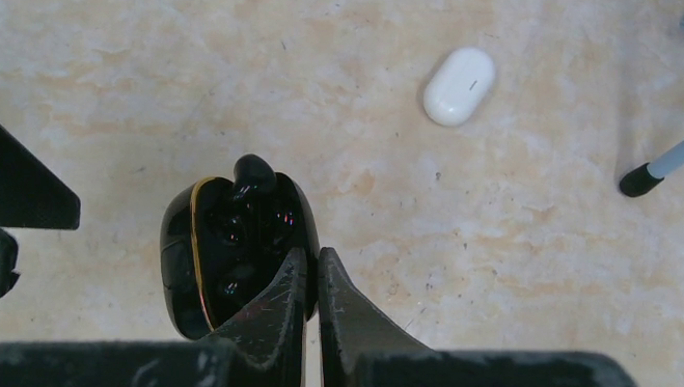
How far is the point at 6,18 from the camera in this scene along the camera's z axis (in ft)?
1.090

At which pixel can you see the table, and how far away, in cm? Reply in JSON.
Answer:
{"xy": [551, 256], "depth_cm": 34.6}

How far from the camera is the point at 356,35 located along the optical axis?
1.183 feet

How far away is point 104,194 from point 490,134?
11.63 inches

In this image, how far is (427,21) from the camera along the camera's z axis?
0.369 metres

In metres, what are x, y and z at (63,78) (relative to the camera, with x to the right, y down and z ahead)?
(-0.210, -0.087, 0.329)

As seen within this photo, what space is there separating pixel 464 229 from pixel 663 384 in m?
0.187

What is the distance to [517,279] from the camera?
0.340 meters

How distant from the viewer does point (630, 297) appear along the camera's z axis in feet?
1.138

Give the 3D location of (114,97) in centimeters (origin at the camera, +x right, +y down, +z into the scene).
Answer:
(-17.1, -7.3, 33.1)

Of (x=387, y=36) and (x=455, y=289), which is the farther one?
(x=387, y=36)

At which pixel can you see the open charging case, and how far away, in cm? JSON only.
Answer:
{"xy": [224, 241], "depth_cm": 14.5}

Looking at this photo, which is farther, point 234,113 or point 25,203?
point 234,113

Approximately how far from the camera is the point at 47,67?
32.9 cm

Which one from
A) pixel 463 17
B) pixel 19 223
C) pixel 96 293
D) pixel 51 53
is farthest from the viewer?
pixel 463 17

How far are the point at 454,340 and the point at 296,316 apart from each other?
0.266 meters

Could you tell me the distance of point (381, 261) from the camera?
33.1 centimetres

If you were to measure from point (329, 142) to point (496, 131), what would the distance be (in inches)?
5.24

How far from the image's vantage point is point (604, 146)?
14.43 inches
